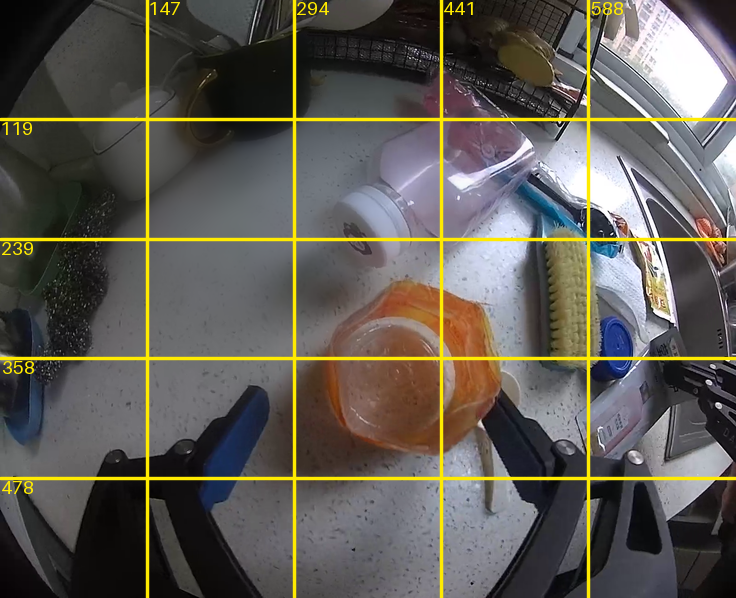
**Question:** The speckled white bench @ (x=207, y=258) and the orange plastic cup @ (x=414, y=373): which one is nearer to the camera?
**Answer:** The nearer one is the orange plastic cup.

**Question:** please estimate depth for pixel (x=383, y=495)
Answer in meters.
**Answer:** It's 0.114 m away.

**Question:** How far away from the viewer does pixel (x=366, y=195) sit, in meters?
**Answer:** Around 0.116 m.

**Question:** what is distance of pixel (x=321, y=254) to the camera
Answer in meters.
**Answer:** The depth is 0.152 m.

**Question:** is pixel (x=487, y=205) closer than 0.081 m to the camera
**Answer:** No

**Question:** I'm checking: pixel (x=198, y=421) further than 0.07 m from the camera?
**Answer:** Yes

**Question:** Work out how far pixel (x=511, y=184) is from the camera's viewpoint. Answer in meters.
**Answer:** I'd estimate 0.136 m.

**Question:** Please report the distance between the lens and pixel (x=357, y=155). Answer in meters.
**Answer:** Around 0.180 m.

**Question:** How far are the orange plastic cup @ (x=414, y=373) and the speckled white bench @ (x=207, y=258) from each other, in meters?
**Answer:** Roughly 0.136 m in a straight line.

